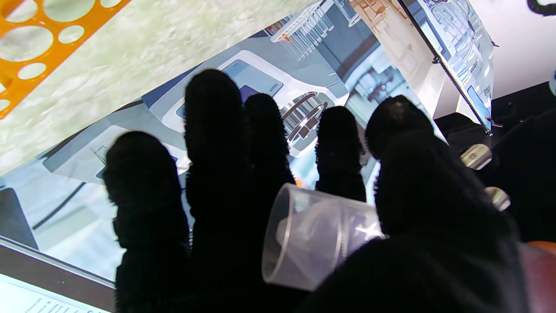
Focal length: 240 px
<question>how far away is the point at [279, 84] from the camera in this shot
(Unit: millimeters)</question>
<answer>~843 mm.</answer>
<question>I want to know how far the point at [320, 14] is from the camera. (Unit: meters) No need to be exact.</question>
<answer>~1.10 m.</answer>
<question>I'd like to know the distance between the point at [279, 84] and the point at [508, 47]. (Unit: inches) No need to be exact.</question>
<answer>~138 in.</answer>
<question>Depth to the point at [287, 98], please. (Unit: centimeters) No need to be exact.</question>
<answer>~83 cm.</answer>
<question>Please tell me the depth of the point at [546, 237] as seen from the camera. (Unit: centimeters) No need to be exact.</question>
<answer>~11 cm.</answer>
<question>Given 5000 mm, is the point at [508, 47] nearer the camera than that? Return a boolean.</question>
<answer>True</answer>
